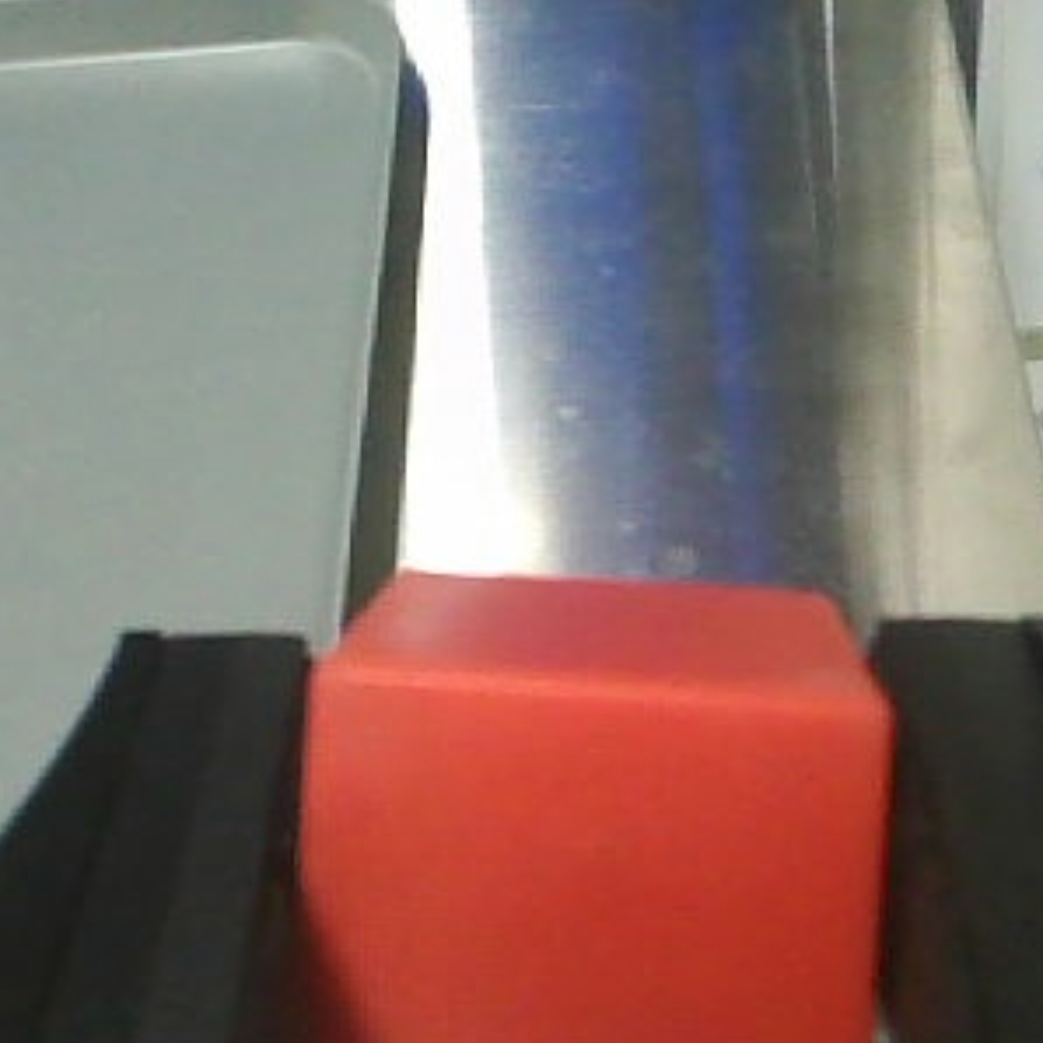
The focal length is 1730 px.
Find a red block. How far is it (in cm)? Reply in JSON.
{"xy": [593, 806], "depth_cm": 9.5}
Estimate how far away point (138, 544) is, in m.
0.344
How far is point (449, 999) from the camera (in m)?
0.096
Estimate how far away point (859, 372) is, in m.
0.358
